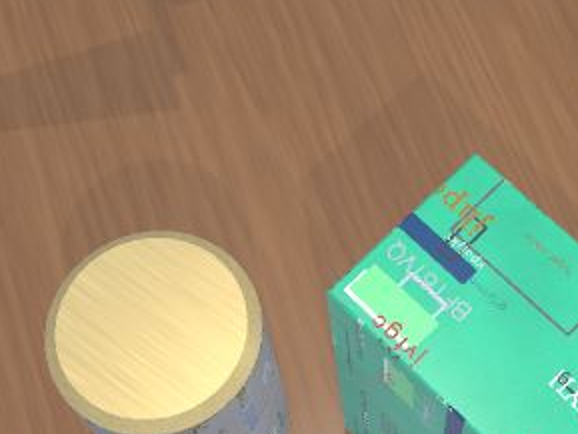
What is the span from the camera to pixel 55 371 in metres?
0.404

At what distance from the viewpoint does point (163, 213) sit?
0.553 meters

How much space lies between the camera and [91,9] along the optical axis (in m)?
0.595

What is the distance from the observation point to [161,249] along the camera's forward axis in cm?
41.4
